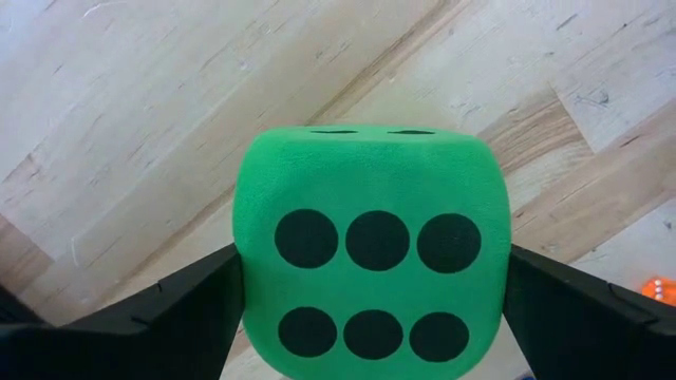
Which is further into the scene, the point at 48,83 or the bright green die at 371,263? the point at 48,83
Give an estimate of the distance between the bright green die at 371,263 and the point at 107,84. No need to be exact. approximately 6 in
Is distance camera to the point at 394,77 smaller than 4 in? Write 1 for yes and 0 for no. 0
